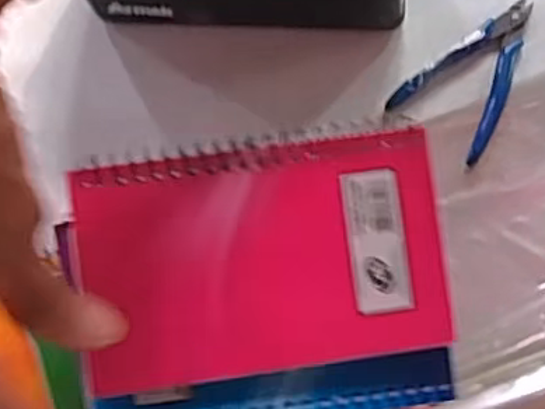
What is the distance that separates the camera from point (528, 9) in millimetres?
522

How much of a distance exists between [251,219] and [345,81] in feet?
0.875

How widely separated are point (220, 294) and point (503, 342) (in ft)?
0.808

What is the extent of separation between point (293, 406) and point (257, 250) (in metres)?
0.058

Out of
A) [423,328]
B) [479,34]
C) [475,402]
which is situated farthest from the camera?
[479,34]

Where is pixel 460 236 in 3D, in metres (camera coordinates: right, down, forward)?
(0.117, 0.020, 0.494)

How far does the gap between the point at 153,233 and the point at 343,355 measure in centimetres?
8.1

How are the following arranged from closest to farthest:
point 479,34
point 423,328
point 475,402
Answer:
1. point 423,328
2. point 475,402
3. point 479,34

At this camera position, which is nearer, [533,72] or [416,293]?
[416,293]

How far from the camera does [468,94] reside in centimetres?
51.5

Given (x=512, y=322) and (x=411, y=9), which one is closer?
(x=512, y=322)

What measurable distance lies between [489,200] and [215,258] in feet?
0.848

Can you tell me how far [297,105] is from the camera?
54.3cm

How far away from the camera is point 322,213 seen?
292 mm

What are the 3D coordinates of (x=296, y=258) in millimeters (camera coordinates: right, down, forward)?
(9, 20, 293)

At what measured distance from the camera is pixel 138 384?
0.287m

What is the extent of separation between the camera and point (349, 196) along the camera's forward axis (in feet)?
0.954

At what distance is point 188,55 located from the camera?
21.09 inches

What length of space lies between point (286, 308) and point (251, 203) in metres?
0.040

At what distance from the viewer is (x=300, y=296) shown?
0.956 feet

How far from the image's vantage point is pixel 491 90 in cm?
51.5

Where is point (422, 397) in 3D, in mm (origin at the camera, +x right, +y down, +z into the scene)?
(54, 70, 290)

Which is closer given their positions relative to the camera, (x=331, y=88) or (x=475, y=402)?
(x=475, y=402)
